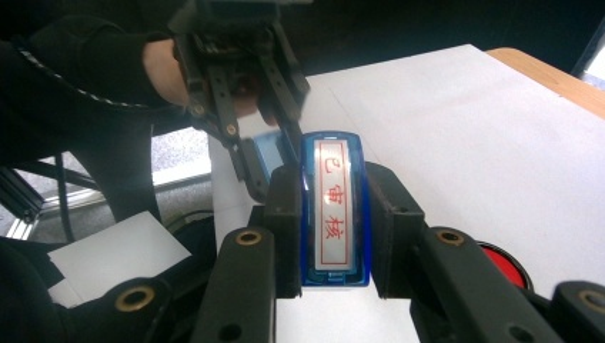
the surface at (233, 219) depth beyond the surface at (190, 303): 262 millimetres
the surface at (570, 15) depth beyond the surface at (130, 182): 663 millimetres
the surface at (49, 200) depth beyond the surface at (371, 36): 217 millimetres
distance from the surface at (49, 200) to the surface at (190, 303): 1664 millimetres
dist the surface at (578, 209) to the surface at (233, 219): 346 millimetres
estimated depth of the surface at (578, 209): 303 millimetres
direct distance the surface at (130, 182)–the surface at (371, 36): 983 millimetres
